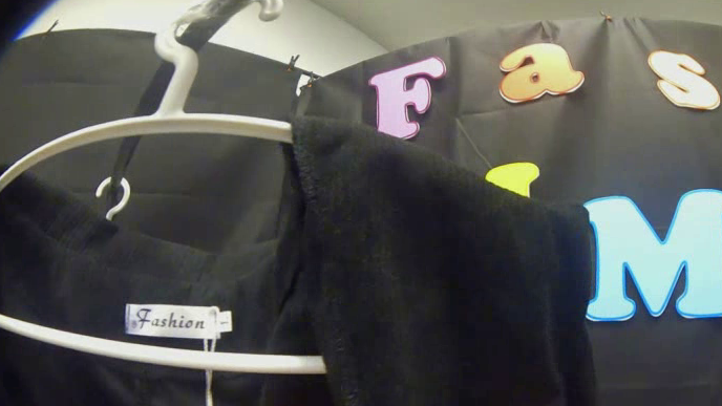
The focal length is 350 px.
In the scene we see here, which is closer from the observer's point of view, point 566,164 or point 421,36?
point 566,164

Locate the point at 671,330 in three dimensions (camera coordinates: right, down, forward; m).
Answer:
(0.588, 0.246, 0.388)

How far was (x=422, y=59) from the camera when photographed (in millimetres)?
1017

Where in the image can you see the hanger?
(172, 125)

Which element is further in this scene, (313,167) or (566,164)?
(566,164)

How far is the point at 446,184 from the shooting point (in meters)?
0.117

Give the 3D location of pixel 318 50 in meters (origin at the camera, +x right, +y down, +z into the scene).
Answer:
(-0.359, -1.267, 2.205)

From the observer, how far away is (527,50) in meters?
0.811

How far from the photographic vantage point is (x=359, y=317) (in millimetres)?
94

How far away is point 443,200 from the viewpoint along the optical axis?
115mm

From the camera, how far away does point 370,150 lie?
0.368 feet

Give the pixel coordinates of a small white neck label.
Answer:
(172, 319)

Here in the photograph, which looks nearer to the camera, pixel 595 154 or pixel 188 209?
pixel 595 154

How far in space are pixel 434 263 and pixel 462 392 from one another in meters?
0.058

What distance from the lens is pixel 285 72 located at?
1.242 meters

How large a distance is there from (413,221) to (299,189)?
0.040m

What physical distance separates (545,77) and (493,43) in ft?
0.798

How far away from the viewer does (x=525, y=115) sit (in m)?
0.750

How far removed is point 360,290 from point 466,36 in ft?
3.748
